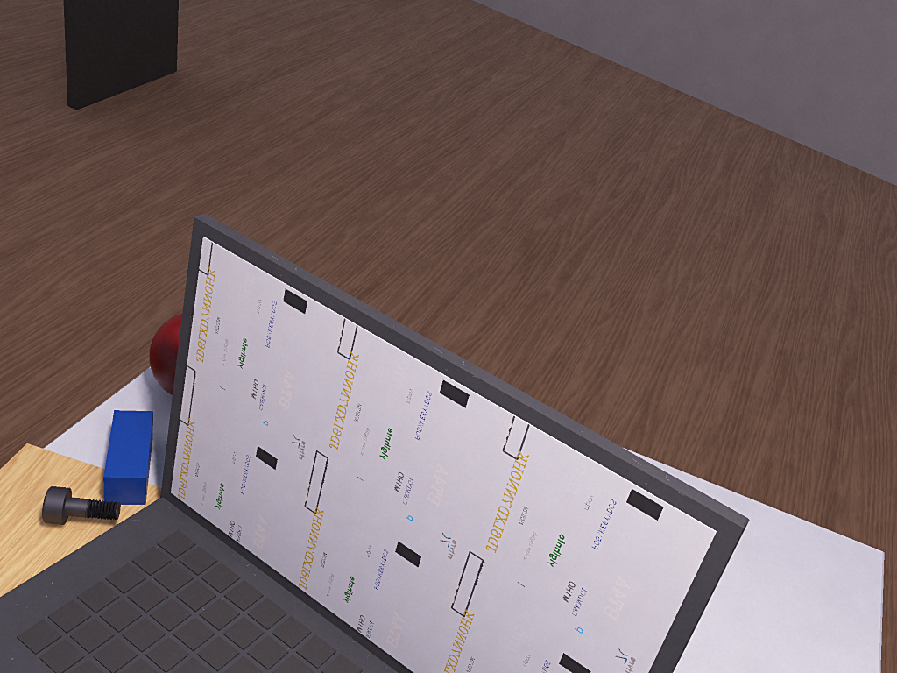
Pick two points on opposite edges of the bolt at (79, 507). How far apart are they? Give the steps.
True span ≈ 4.4 cm
Edge pixels: (43, 504), (119, 511)
Apparent span = √((119 - 43)² + (511 - 504)²) = 76 px
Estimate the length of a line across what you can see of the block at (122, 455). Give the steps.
True span ≈ 2.7 cm
Edge pixels: (107, 454), (150, 459)
Apparent span = √((150 - 107)² + (459 - 454)²) = 43 px
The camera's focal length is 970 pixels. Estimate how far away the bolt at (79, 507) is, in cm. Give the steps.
Distance from the camera = focal length × true span / apparent span = 970 × 4.4 / 76 = 56.2 cm
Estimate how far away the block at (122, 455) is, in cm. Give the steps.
Distance from the camera = focal length × true span / apparent span = 970 × 2.7 / 43 = 60.9 cm
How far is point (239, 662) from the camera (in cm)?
52.8
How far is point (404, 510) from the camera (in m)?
0.50
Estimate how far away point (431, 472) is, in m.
0.48
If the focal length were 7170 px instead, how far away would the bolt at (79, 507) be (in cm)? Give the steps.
Distance from the camera = focal length × true span / apparent span = 7170 × 4.4 / 76 = 415.1 cm
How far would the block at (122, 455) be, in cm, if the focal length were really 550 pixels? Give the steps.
Distance from the camera = focal length × true span / apparent span = 550 × 2.7 / 43 = 34.5 cm
